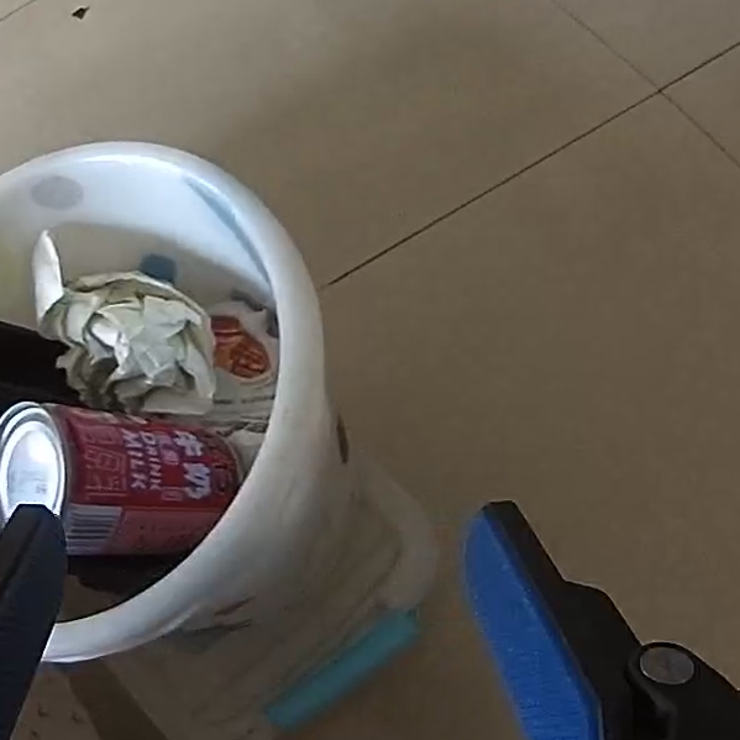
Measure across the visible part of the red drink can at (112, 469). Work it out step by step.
Physical size ≈ 4.8 cm
Endpoints: (100, 553), (121, 414)
Size in pixels = √((121 - 100)² + (553 - 414)²) = 141 px
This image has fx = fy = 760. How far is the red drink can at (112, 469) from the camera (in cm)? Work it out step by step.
Depth = focal length × physical size / size in pixels = 760 × 4.8 / 141 = 25.9 cm
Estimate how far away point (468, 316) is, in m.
0.557
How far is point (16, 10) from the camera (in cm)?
88.9
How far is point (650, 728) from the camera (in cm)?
6.6
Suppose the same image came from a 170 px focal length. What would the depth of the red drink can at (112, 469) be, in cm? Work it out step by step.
Depth = focal length × physical size / size in pixels = 170 × 4.8 / 141 = 5.8 cm
